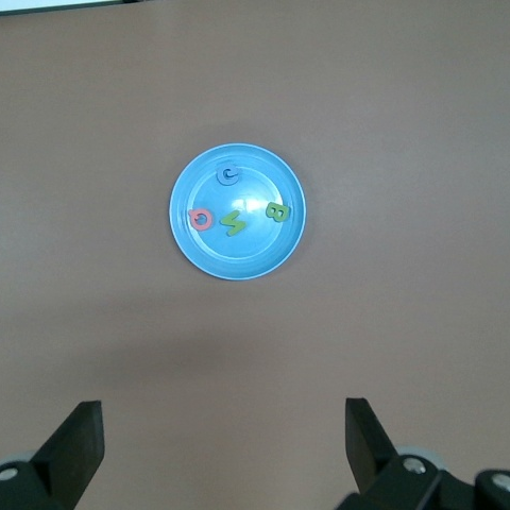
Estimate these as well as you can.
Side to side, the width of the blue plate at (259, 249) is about 8 in.
